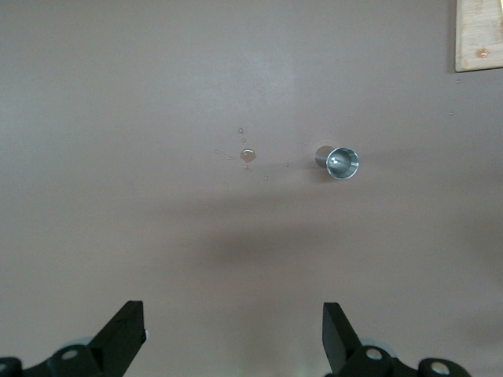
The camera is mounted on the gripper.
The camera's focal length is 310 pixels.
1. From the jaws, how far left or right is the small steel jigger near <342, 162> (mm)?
right by 149
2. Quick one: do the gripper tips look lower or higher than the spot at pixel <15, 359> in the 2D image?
higher
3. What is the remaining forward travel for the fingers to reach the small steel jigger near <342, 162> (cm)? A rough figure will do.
32
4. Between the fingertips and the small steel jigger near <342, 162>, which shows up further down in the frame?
the fingertips
